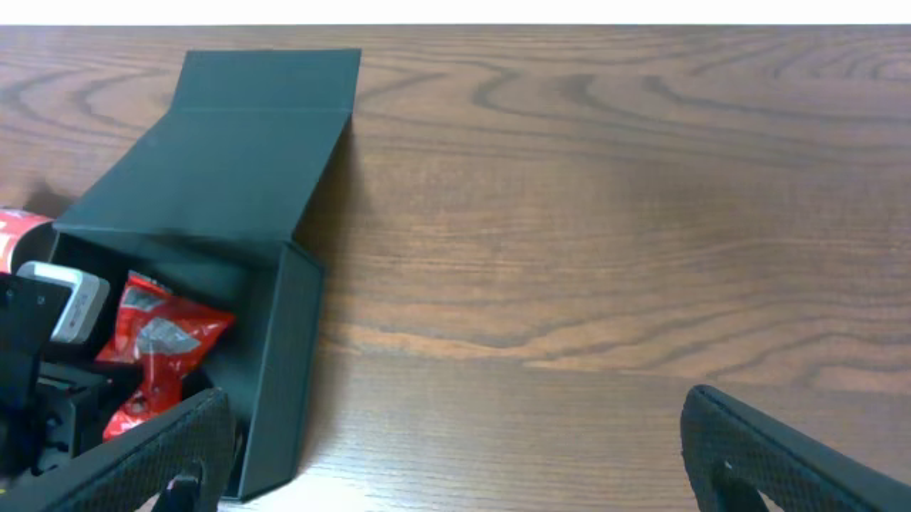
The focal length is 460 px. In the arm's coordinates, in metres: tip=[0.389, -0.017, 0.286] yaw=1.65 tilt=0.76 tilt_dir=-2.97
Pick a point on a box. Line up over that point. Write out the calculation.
Box: pixel (188, 215)
Going straight down, the gripper lands at: (485, 415)
Offset right in the image ≈ -0.231 m
Offset up in the image ≈ 0.150 m
Image right, in the arm's axes = (cos(yaw), sin(yaw)) = (cos(1.65), sin(1.65)) = (-0.079, 0.997)
Image up, in the arm's axes = (-sin(yaw), cos(yaw)) = (-0.997, -0.079)
Move = offset right × image right + offset up × image up = -0.231 × (-0.079, 0.997) + 0.150 × (-0.997, -0.079) = (-0.131, -0.242) m
New position = tip + move = (0.389, -0.017) + (-0.131, -0.242) = (0.258, -0.259) m
Distance to move = √((-0.131)² + (-0.242)²) = 0.275 m
Lined up already (within 0.02 m)? 0.275 ≥ 0.02, so no
